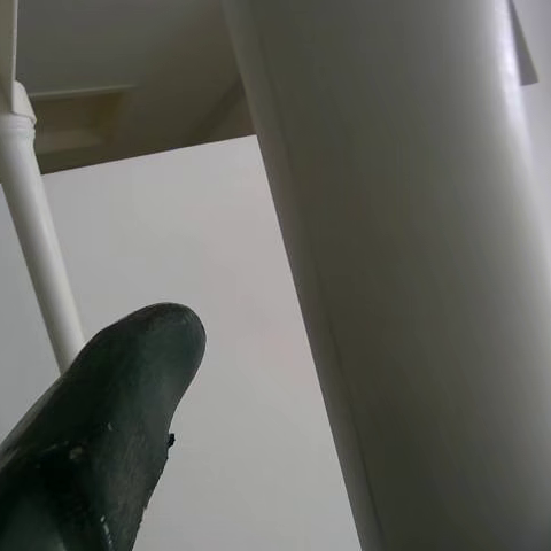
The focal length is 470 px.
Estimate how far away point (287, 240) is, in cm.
7.0
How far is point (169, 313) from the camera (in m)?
0.089
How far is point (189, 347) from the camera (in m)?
0.092
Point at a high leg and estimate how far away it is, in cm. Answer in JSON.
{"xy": [406, 229], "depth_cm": 6.0}
